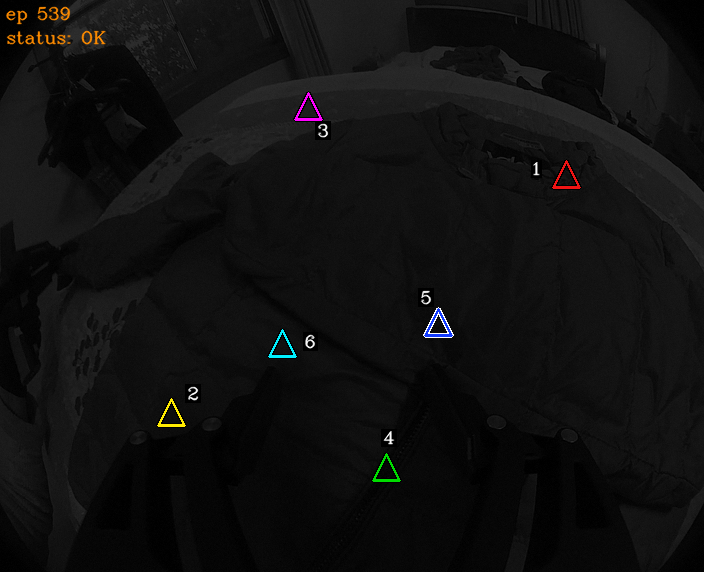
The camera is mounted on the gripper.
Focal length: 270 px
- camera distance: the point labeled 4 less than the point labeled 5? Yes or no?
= Yes
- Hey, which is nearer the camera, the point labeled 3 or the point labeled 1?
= point labeled 1
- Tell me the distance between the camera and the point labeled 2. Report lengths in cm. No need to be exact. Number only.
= 11
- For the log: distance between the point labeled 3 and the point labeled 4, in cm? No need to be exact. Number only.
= 48
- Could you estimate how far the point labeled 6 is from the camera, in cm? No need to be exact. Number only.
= 13
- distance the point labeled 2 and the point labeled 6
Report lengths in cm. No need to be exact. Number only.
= 8
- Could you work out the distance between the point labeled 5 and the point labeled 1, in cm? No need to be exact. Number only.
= 18
